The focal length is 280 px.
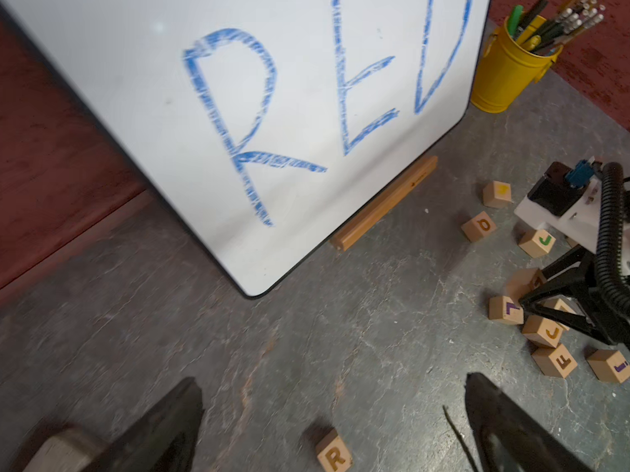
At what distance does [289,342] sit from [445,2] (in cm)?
39.9

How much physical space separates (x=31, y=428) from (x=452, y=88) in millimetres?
619

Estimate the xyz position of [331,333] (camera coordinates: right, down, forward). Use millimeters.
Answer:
(23, 120, 370)

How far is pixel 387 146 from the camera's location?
1.107 feet

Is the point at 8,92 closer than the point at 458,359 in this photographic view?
Yes

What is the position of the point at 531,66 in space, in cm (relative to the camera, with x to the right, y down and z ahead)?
(33.7, -24.7, 41.0)

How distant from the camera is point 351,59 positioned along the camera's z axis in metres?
0.238

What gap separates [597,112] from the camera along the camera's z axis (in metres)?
0.524

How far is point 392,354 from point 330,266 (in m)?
0.135

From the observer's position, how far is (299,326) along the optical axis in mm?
371

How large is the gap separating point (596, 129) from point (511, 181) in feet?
0.798

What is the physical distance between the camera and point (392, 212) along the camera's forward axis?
16.90 inches

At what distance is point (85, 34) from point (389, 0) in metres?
0.220

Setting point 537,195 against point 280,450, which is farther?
point 280,450

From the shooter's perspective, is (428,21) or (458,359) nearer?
(428,21)

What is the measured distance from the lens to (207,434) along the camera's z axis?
13.00 inches

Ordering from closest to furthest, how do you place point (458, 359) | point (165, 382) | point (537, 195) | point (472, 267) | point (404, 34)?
point (537, 195)
point (404, 34)
point (165, 382)
point (458, 359)
point (472, 267)

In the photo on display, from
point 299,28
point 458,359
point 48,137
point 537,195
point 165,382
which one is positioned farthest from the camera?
point 458,359

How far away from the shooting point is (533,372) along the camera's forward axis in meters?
0.370

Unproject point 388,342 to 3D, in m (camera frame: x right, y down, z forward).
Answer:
(0.099, 0.133, 0.371)

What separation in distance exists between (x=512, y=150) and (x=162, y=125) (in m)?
0.551

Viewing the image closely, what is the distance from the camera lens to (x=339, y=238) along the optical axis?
0.351 metres

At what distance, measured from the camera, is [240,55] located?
0.182 metres
